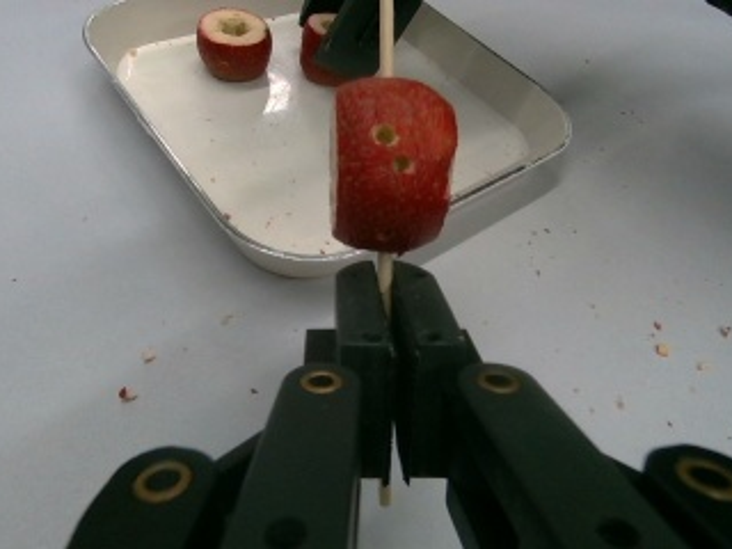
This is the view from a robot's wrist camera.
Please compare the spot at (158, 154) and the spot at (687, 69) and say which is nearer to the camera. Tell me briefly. The spot at (158, 154), it seems.
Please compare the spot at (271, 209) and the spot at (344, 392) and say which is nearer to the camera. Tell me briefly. The spot at (344, 392), it seems.
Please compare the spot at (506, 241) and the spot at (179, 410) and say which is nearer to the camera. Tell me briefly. The spot at (179, 410), it seems.
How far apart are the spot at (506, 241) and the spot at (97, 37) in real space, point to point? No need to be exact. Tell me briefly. approx 17 centimetres
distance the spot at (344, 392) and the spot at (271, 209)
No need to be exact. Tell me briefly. ~11 centimetres
